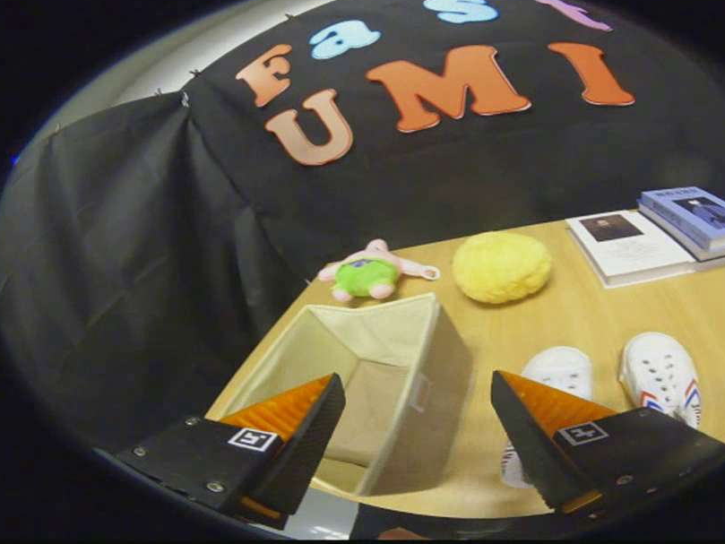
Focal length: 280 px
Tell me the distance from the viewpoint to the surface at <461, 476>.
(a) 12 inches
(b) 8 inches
b

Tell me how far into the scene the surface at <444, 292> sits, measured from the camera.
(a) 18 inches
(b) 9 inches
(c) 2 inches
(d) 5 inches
a

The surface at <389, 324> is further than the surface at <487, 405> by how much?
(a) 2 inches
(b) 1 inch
a

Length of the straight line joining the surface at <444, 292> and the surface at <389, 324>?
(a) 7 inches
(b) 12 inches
a

